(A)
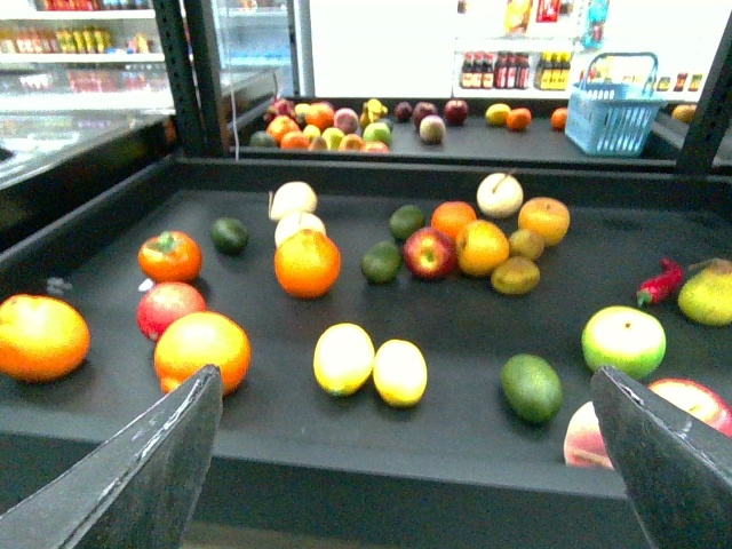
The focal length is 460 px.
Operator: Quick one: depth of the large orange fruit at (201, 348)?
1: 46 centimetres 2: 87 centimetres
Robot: 1: 46 centimetres
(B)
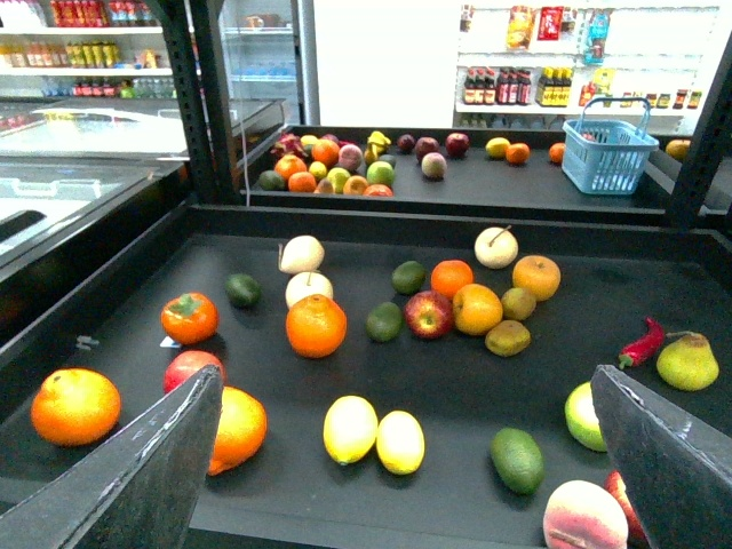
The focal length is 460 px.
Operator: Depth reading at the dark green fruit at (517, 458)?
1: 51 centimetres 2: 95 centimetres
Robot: 1: 51 centimetres
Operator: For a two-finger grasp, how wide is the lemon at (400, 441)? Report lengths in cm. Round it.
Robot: 6 centimetres
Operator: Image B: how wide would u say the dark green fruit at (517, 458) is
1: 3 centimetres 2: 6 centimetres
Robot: 2: 6 centimetres
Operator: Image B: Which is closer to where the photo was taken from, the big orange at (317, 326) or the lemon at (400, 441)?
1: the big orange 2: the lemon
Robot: 2: the lemon
